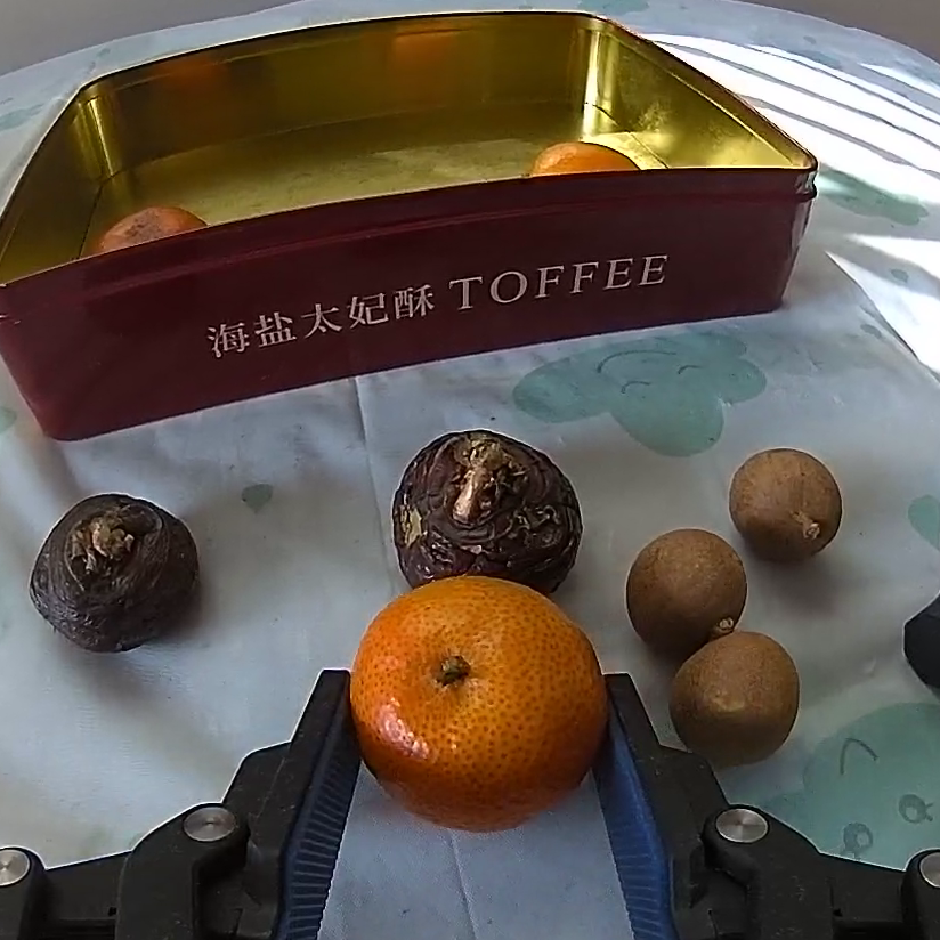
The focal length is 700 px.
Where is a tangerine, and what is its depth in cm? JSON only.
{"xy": [478, 719], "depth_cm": 9.5}
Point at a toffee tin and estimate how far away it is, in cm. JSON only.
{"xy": [422, 305], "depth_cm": 17.0}
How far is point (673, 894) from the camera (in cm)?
6.8
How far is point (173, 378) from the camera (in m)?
0.164
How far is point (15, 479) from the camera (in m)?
0.159
